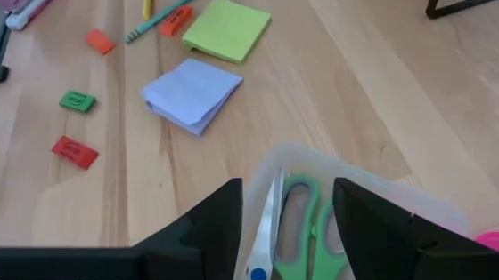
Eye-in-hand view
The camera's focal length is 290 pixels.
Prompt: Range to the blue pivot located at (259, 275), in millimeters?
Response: About 192mm from the camera.

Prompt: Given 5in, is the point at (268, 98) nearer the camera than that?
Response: Nope

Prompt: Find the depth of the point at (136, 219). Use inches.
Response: Approximately 9.7in.

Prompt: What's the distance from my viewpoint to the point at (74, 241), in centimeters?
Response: Depth: 25.1cm.

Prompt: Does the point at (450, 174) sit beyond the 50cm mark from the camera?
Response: Nope

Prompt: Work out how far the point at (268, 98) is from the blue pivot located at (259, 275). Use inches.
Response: Roughly 6.2in.

